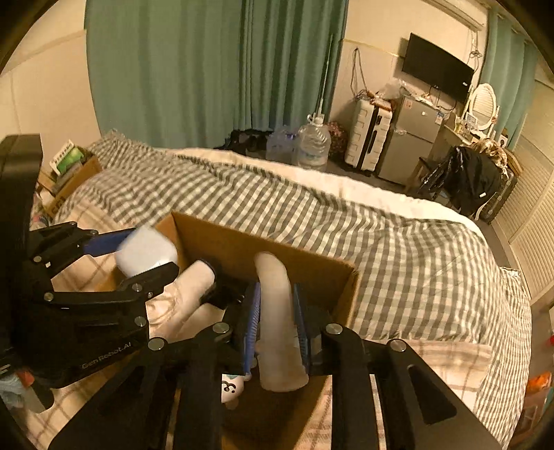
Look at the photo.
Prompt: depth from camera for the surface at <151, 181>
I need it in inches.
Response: 12.8 inches

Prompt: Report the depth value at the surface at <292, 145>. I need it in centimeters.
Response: 162.6 centimeters

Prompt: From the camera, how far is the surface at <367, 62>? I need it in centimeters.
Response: 130.2 centimeters

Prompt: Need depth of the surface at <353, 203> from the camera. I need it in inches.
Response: 14.6 inches

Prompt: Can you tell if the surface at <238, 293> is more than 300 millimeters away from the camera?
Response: no

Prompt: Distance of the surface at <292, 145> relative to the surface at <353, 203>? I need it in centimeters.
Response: 141.3 centimeters

